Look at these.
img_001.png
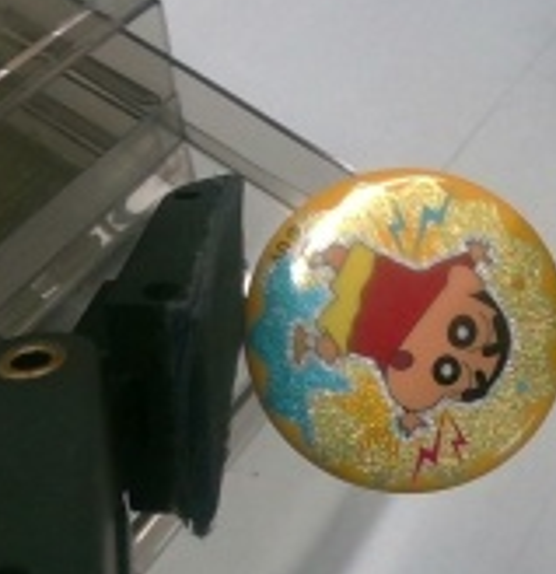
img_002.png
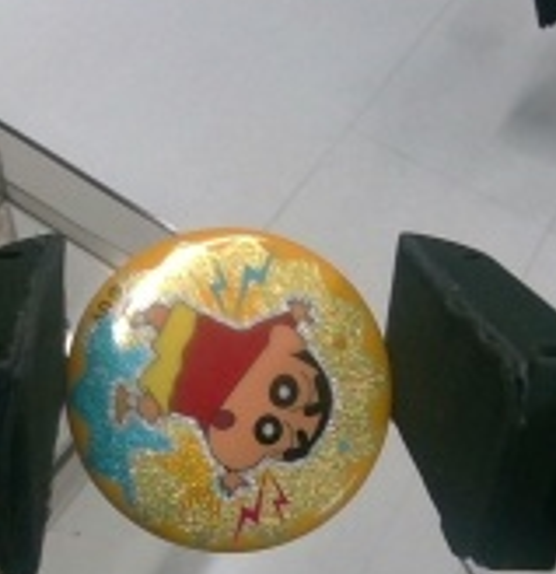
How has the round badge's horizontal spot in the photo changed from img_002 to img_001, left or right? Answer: right
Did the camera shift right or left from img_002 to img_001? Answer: left
